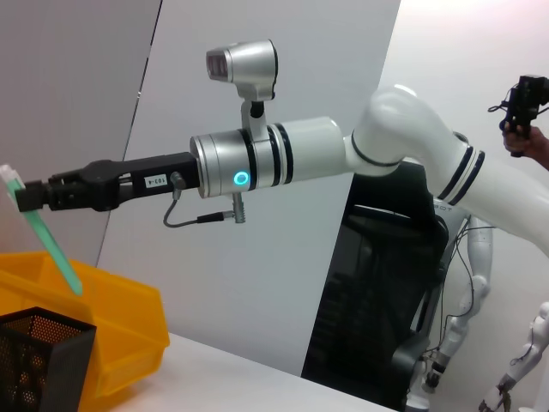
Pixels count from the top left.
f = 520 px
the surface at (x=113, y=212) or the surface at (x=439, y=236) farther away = The surface at (x=439, y=236).
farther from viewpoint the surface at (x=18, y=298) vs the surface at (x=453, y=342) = The surface at (x=453, y=342).
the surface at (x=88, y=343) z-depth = 49.9 cm.
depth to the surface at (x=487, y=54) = 240.4 cm.
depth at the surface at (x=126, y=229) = 91.7 cm.
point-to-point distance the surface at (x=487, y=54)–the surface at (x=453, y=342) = 130.0 cm.
